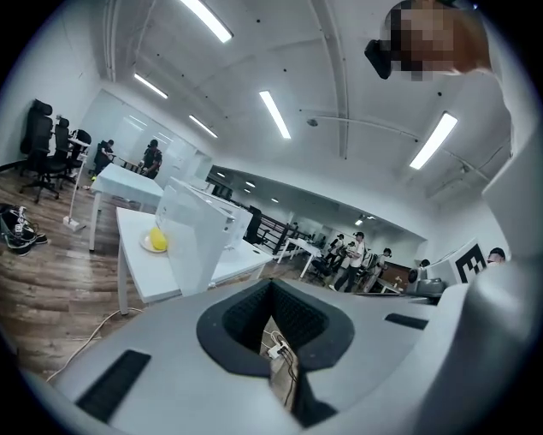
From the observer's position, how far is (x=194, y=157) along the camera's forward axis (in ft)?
15.278

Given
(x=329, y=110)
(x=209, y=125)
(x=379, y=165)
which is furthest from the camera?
(x=209, y=125)

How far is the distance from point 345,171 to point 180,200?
12.492 feet

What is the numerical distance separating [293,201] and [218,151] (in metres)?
4.253

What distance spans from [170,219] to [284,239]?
3.497m

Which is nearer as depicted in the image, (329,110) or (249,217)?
(249,217)

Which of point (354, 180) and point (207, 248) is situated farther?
point (354, 180)

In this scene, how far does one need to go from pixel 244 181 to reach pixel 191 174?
7.722ft

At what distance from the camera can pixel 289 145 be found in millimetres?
3925

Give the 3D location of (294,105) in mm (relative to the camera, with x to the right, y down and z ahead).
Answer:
(562, -2692, 2508)

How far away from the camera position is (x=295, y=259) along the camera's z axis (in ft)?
14.839

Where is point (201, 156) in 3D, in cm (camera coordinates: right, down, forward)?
(-303.9, -265.8, 488.0)

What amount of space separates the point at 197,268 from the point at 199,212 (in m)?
0.139

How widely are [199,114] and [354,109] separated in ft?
17.054

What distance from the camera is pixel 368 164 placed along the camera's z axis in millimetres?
2879

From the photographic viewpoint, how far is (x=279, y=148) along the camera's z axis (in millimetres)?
4081

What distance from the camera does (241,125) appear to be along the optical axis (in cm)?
420.5

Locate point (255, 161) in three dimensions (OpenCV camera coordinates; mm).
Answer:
(-593, -2054, 4473)

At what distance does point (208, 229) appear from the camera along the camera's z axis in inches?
10.75

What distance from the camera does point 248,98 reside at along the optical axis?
2.825 metres

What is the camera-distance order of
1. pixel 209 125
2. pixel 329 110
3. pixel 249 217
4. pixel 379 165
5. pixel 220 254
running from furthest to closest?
pixel 209 125 → pixel 379 165 → pixel 329 110 → pixel 249 217 → pixel 220 254

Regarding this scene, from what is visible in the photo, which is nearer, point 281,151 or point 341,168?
point 341,168

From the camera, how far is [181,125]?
145.06 inches
